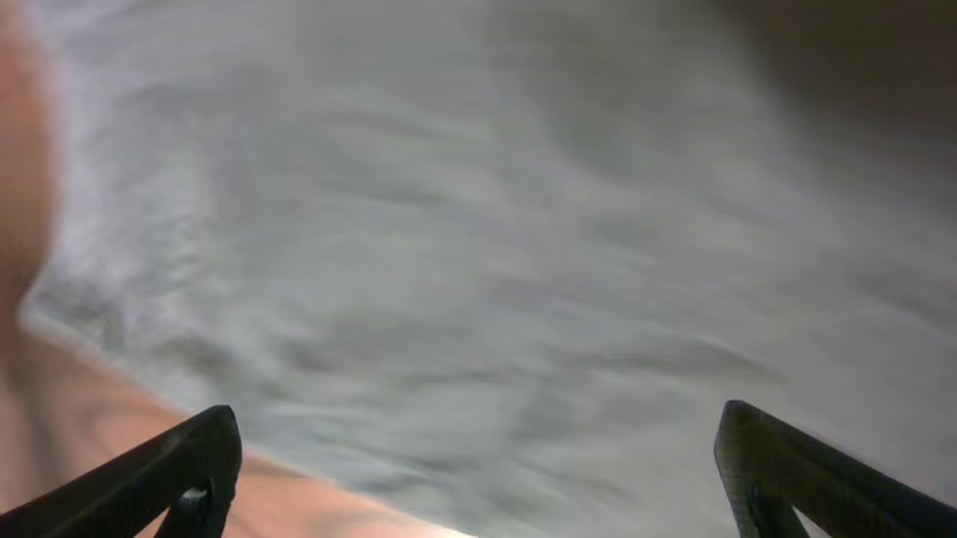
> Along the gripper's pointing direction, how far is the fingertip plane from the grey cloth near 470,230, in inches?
5.4 inches
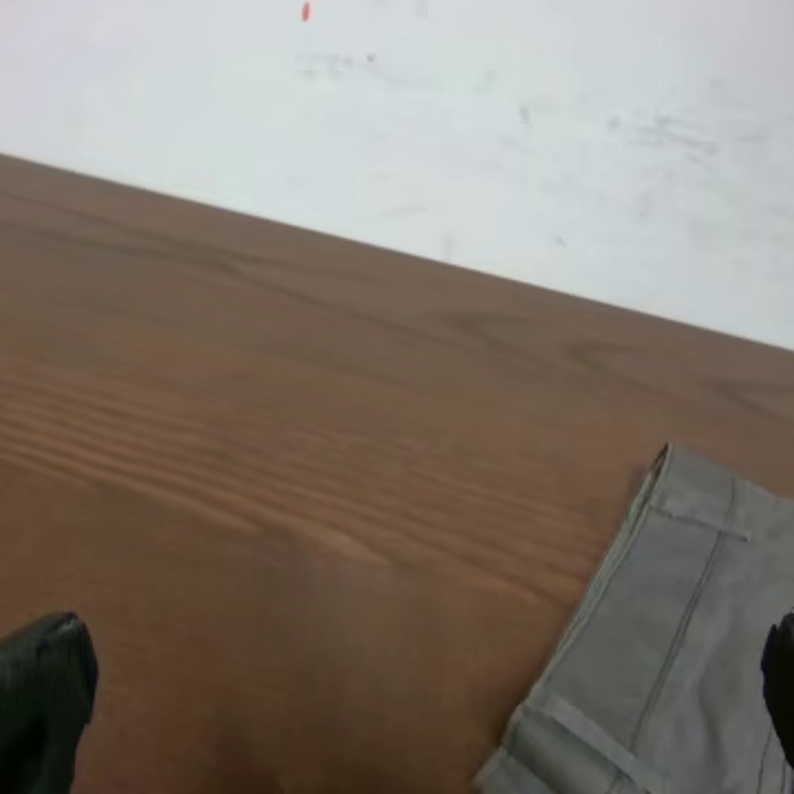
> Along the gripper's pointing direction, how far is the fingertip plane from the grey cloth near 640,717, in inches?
4.9 inches
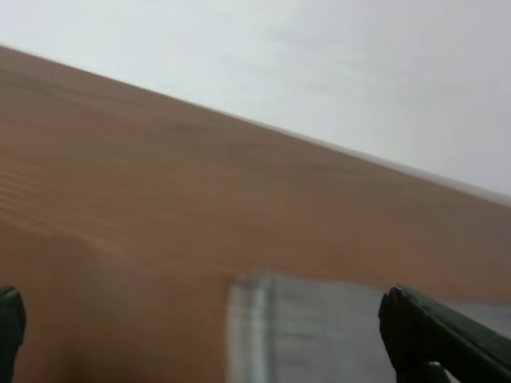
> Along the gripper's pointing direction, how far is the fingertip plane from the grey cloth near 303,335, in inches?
5.8 inches
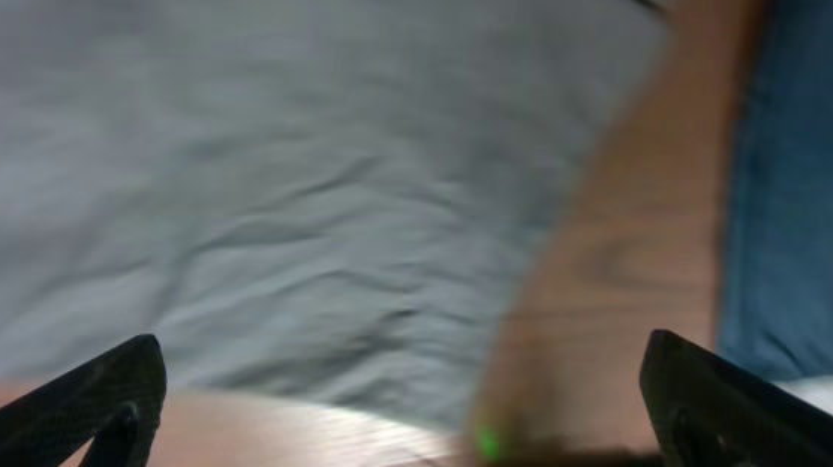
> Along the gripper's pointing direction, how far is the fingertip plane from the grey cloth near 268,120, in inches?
7.0 inches
